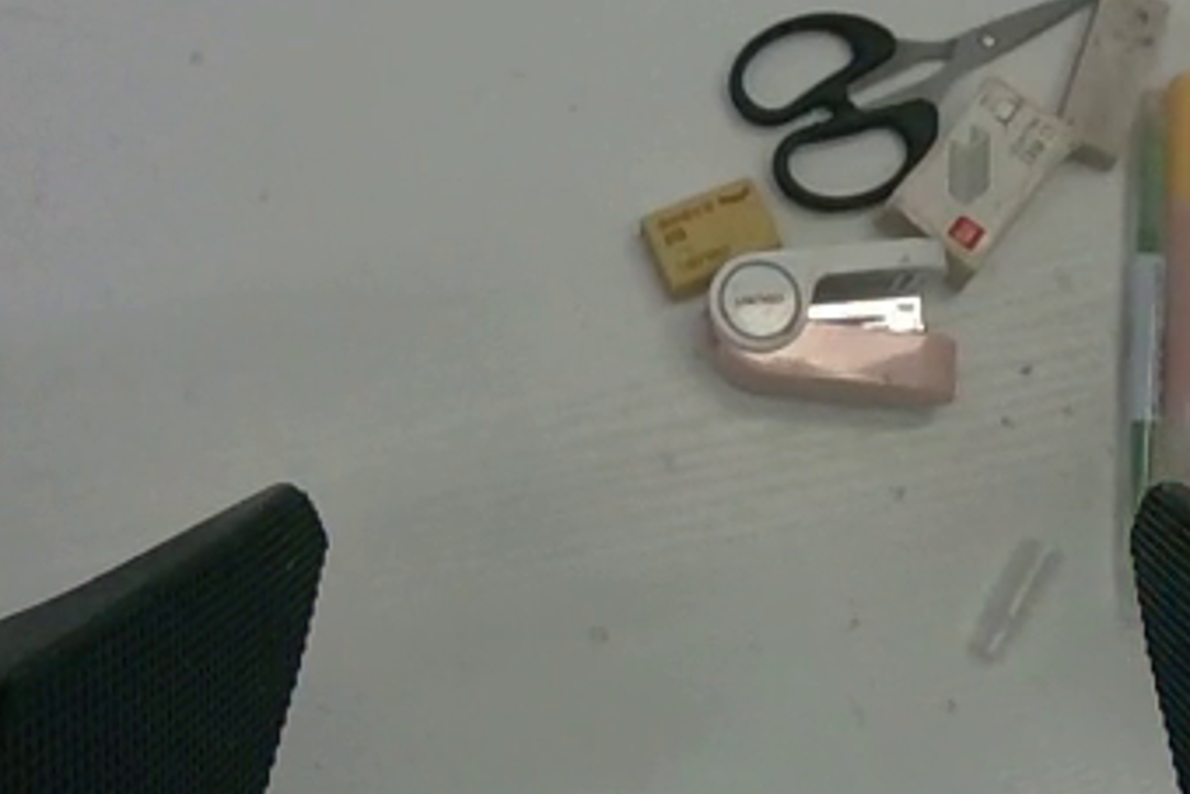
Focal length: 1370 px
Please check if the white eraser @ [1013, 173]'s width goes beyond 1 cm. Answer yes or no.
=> yes
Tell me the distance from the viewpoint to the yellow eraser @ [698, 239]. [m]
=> Depth: 0.36 m.
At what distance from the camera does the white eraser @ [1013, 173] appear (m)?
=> I'd estimate 0.37 m.
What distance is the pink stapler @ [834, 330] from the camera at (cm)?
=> About 35 cm from the camera.
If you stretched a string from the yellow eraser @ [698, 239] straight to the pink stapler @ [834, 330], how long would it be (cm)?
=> They're about 4 cm apart.
